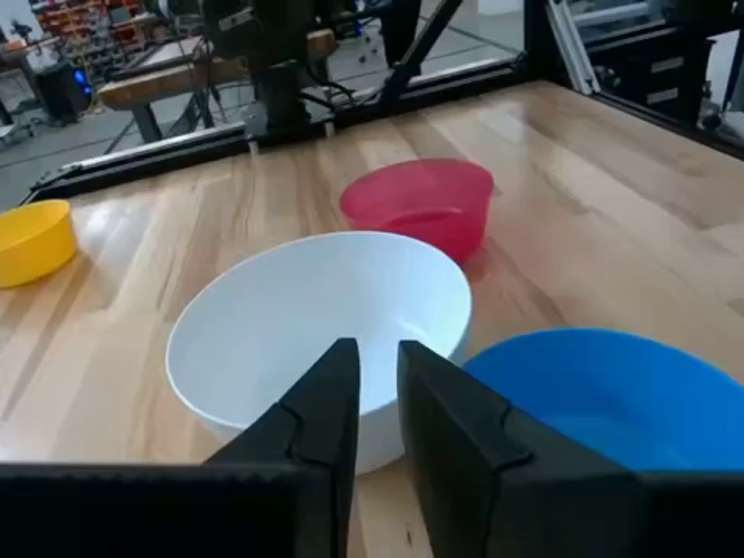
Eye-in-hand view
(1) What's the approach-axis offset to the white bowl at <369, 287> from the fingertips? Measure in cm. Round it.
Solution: 20
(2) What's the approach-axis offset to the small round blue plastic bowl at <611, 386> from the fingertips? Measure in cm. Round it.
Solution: 11
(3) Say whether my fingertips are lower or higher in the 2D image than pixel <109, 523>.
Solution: Higher.
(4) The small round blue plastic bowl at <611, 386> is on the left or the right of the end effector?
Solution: right
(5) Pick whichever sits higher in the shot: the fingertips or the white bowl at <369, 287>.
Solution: The white bowl at <369, 287>.
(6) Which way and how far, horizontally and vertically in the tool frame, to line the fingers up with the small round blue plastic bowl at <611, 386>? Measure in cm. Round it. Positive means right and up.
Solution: 12, -7
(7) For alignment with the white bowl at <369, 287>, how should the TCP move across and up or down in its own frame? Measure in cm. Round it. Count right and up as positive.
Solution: 1, -6
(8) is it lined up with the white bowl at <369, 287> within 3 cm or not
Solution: No.
